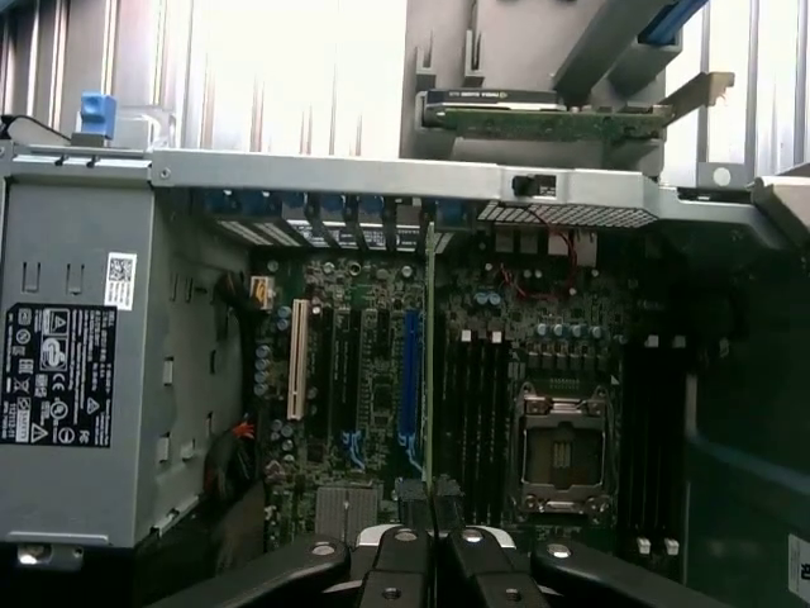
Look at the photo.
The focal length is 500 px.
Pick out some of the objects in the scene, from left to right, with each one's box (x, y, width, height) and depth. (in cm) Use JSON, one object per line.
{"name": "blue plastic clip", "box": [80, 92, 36, 49], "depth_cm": 23.1}
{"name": "computer motherboard", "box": [252, 231, 412, 320], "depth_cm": 37.0}
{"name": "blue plastic clip", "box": [320, 194, 24, 19], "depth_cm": 25.9}
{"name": "blue plastic clip", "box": [349, 431, 17, 40], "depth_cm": 35.9}
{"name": "blue plastic clip", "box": [359, 195, 26, 20], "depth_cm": 25.9}
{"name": "blue plastic clip", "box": [437, 199, 27, 28], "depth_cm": 25.9}
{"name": "green circuit board", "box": [442, 108, 228, 35], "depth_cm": 33.9}

